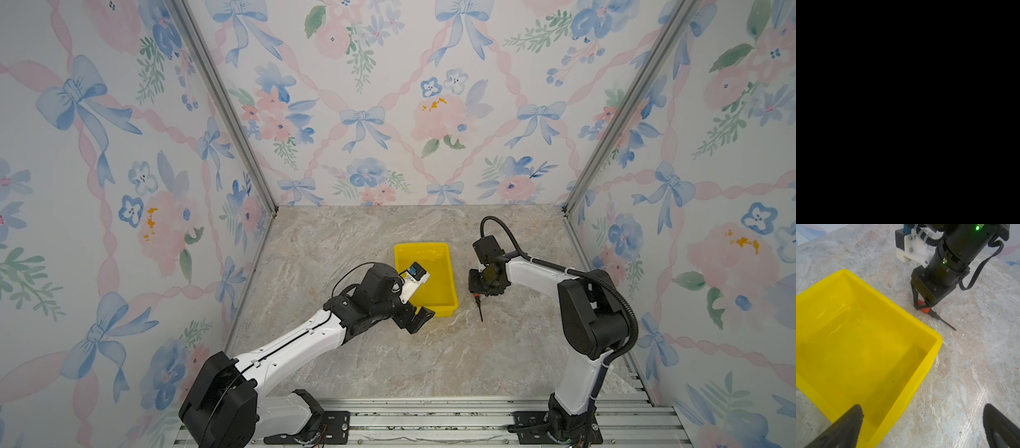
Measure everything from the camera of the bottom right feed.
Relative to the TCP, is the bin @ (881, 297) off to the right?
no

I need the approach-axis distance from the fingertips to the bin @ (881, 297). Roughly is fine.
Still 18 centimetres.

